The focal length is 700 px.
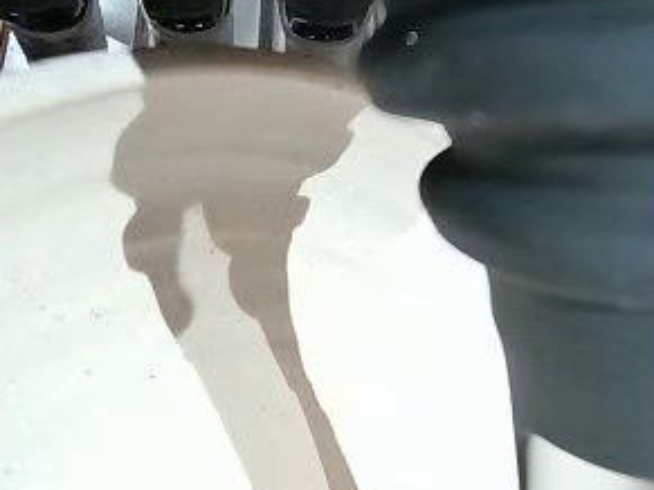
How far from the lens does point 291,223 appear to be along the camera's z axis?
12.3 centimetres

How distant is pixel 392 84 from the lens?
59mm

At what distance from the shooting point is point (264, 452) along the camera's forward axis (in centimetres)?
13.2

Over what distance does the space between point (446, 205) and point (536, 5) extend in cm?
1.7

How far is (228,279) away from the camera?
121 mm

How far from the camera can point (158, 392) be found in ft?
0.388

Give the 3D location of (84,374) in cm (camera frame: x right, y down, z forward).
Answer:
(-4.0, 2.1, 11.0)

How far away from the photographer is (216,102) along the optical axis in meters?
0.103

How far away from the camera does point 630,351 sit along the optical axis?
0.056m

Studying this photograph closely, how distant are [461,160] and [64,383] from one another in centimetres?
7.8

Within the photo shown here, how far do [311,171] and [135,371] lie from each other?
4.4 centimetres

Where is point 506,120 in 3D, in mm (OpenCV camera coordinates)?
(12, -8, 53)

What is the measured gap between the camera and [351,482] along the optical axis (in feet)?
0.455

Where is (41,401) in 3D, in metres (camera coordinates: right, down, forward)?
(-0.046, 0.025, 0.108)

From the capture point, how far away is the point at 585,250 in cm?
5.4

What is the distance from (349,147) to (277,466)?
0.062 meters
